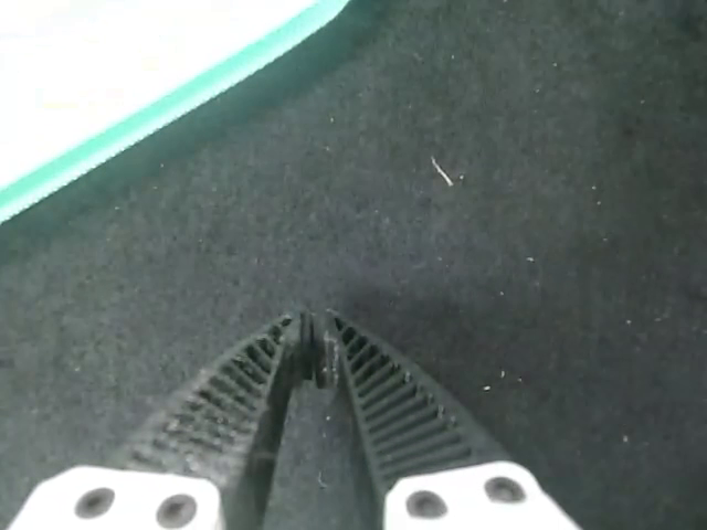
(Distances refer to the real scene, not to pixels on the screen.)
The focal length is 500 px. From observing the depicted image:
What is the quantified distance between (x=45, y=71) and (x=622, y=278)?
17.4cm

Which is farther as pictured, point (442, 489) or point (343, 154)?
point (343, 154)

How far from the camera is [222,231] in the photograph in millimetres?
142

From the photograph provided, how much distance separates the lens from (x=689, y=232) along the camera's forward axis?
0.14 meters

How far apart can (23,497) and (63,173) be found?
0.09m

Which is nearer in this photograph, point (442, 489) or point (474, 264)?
point (442, 489)

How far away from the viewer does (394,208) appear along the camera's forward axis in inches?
5.53

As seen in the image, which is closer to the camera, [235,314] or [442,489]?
[442,489]

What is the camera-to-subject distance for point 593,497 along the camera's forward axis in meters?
0.13

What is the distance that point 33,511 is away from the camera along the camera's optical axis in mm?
71

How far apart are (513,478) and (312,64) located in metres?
0.12

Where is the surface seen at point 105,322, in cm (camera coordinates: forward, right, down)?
(14.2, -6.8, 1.8)

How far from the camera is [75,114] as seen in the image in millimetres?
145

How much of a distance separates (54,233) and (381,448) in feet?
0.37

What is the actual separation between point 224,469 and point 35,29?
0.14 m

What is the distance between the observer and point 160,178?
144mm

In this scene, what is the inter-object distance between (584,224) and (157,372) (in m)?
0.12

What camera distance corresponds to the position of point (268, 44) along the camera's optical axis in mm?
144

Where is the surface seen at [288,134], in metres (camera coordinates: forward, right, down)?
(0.143, -0.017, -0.035)

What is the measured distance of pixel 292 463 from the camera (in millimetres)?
138

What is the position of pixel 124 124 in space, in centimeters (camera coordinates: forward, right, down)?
(14.3, -6.3, -3.8)
